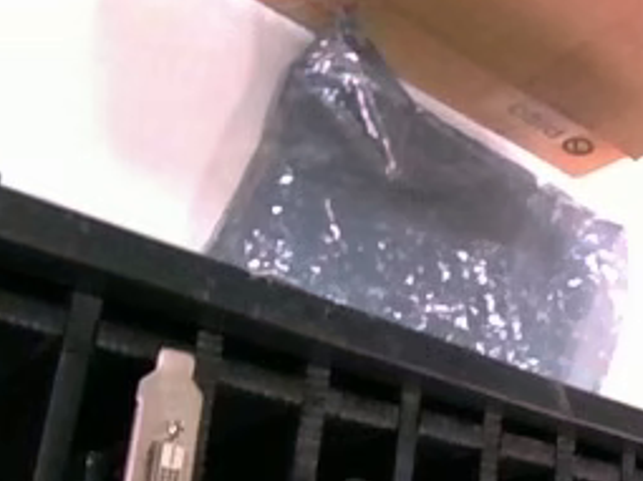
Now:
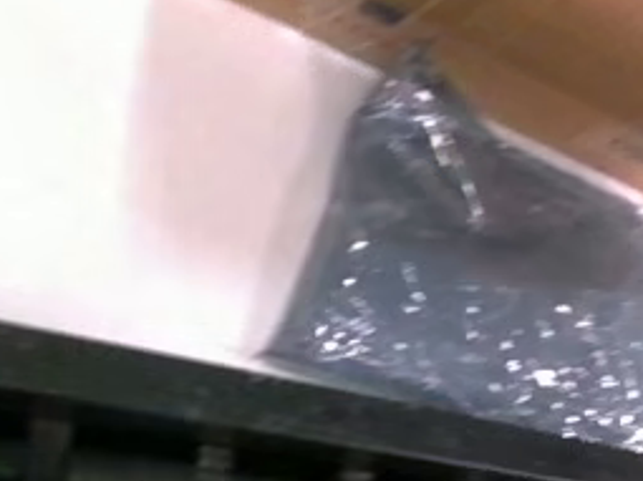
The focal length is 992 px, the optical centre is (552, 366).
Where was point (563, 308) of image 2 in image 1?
[462, 254]
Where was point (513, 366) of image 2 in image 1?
[414, 299]
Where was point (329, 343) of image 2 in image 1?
[254, 261]
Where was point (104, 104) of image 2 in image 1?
[58, 38]
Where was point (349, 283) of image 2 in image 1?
[276, 211]
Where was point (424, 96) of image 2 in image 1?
[352, 58]
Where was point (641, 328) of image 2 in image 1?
[529, 279]
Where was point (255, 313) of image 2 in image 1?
[191, 231]
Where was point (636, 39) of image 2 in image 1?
[535, 17]
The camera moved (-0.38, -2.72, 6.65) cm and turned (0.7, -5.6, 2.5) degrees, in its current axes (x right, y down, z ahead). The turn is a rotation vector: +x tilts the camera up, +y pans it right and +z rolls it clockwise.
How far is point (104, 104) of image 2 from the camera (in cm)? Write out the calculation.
Same point in image 1: (58, 38)
Lens distortion: small
Without the rotation = (58, 38) rotated by (-0.7, 5.6, -2.5) degrees = (163, 84)
Parallax in x = 163 - 104 = 59 px
Pixels from centre = 163 - 552 = -389 px
Depth = (focal length * move right - pixels from centre * move ahead) / parallax = (992 * (-0.38) - (-389) * 6.65) / 59 = (-376.96 - (-2586.85)) / 59 = 2209.89 / 59 = 37.5 cm
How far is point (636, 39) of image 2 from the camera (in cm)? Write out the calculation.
Same point in image 1: (535, 17)
Lens distortion: small
Without the rotation = (535, 17) rotated by (-0.7, 5.6, -2.5) degrees = (617, 29)
Parallax in x = 617 - 636 = -19 px
Pixels from centre = 617 - 552 = 65 px
Depth = (focal length * move right - pixels from centre * move ahead) / parallax = (992 * (-0.38) - 65 * 6.65) / (-19) = (-376.96 - 432.25) / (-19) = -809.21 / (-19) = 42.6 cm
